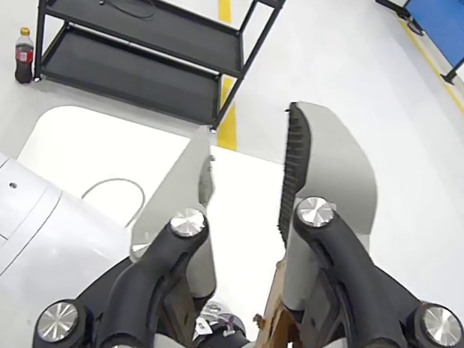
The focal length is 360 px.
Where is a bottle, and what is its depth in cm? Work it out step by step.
Location: (24, 55)
Opposite edges: (23, 27), (23, 83)
Apparent size = 83 - 27 = 56 px
Actual size ≈ 19.3 cm
Depth = focal length · actual size / apparent size = 360 · 19.3 / 56 = 124.1 cm
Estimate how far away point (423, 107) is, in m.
2.672
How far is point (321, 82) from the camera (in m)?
2.238
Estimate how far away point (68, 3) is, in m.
1.170
